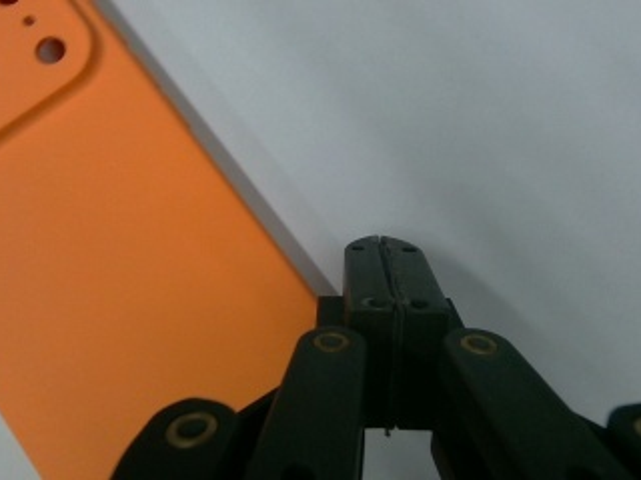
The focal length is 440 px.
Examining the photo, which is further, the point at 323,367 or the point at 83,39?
the point at 83,39

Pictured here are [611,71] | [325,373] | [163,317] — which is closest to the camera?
[325,373]

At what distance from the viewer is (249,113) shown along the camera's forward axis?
0.119 m

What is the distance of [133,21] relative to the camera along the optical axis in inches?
4.89

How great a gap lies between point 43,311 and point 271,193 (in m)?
0.058

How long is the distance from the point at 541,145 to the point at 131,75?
0.373 ft

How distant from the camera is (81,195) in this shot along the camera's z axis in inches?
4.69

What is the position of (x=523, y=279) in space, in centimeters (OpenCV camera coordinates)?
(5.2, 1.0, 10.8)

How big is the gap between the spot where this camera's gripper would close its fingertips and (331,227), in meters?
0.016

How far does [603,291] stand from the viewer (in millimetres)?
107

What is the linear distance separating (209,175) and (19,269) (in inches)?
1.91

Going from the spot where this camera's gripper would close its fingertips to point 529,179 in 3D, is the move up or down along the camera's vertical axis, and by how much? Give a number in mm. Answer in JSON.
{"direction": "up", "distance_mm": 25}

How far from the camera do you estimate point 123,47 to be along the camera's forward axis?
0.406 ft

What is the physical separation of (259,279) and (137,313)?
0.089 ft

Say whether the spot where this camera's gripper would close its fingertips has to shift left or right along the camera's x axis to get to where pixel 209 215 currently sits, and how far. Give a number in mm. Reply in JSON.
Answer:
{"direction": "left", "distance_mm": 42}

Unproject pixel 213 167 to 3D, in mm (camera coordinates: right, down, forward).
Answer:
(-29, -20, 118)

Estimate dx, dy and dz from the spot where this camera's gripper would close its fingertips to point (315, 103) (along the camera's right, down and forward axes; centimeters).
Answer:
(-1.4, -4.6, 0.6)

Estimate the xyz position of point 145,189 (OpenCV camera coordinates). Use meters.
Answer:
(-0.047, -0.014, 0.118)

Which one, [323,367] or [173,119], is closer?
[323,367]

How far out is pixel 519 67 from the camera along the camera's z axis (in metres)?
0.116

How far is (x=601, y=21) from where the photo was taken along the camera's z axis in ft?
0.382

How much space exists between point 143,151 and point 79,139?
1.9 centimetres

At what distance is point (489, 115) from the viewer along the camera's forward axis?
0.377ft

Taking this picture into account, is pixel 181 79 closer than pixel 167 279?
No

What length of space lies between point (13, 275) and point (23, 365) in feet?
0.065

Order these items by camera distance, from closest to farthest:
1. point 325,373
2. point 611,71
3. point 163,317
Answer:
point 325,373 < point 163,317 < point 611,71

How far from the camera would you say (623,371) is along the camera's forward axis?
0.104m
